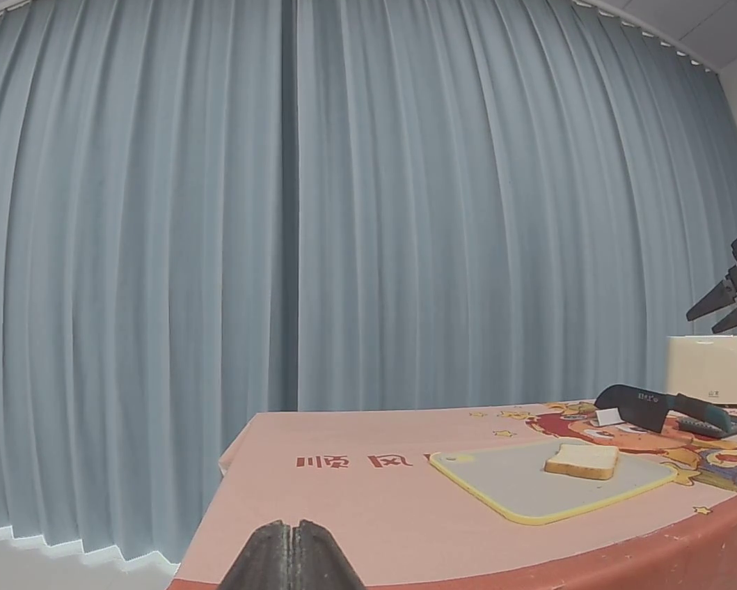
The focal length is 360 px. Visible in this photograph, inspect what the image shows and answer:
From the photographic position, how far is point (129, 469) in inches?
40.90

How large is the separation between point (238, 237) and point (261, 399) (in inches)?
22.22

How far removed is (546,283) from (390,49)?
1112 millimetres

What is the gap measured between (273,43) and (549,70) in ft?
4.060

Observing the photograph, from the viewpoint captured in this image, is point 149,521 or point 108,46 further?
point 108,46

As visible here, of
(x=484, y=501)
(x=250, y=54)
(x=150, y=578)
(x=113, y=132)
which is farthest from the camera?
(x=250, y=54)

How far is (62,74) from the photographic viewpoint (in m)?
1.068

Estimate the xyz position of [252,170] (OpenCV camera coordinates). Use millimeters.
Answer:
(-391, -452, 1212)

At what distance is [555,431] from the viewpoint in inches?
22.24

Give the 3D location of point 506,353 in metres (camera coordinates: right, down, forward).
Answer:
(0.523, 0.208, 1.346)

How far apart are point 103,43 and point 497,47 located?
1.715m

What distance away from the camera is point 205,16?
1261mm

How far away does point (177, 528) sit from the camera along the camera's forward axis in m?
1.038

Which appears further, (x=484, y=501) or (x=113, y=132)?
(x=113, y=132)

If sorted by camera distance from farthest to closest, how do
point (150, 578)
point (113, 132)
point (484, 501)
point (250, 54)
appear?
point (250, 54) > point (113, 132) > point (150, 578) > point (484, 501)

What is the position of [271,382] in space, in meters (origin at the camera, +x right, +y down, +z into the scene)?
(-0.318, 0.287, 1.141)

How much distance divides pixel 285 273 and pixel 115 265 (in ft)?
2.060

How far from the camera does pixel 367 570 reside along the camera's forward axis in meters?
0.206

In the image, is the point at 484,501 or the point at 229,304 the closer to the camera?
the point at 484,501

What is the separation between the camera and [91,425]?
3.338ft

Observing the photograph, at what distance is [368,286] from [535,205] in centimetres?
76.4

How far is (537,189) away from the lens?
143.4 cm

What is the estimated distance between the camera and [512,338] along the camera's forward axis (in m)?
1.351
